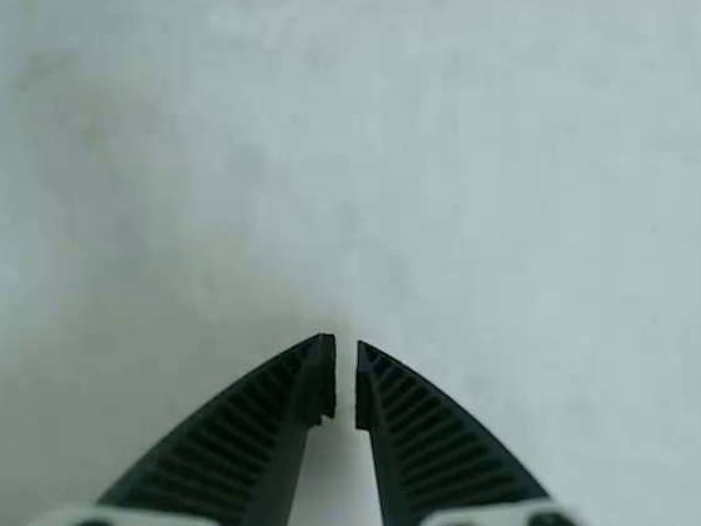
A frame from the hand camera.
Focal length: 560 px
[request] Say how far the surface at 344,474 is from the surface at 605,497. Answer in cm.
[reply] 7.9 centimeters.
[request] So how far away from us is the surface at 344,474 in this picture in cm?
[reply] 15.8 centimeters.
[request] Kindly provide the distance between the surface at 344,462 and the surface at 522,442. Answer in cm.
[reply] 5.3 centimeters.
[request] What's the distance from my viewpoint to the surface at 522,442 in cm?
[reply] 16.4 centimeters.
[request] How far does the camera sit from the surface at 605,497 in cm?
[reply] 16.5 centimeters.
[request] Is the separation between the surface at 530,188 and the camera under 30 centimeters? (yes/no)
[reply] Yes.
